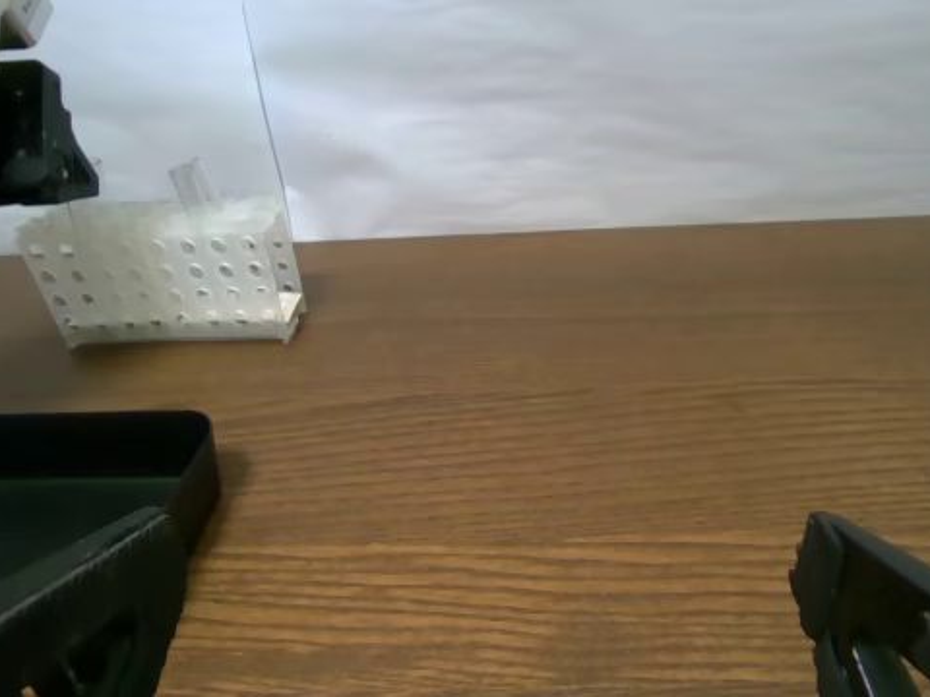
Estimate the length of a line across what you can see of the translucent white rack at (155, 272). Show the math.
Real size ≈ 18.8 cm
Edge pixels: (24, 256), (291, 249)
Size in pixels = √((291 − 24)² + (256 − 249)²) = 267 px
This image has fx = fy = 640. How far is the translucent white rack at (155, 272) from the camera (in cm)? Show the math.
Distance from the camera = focal length × real size / size in pixels = 640 × 18.8 / 267 = 45.1 cm
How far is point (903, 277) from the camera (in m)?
0.508
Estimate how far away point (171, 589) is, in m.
0.097
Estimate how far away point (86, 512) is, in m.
0.338
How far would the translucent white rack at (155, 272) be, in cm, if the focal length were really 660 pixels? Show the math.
Distance from the camera = focal length × real size / size in pixels = 660 × 18.8 / 267 = 46.5 cm
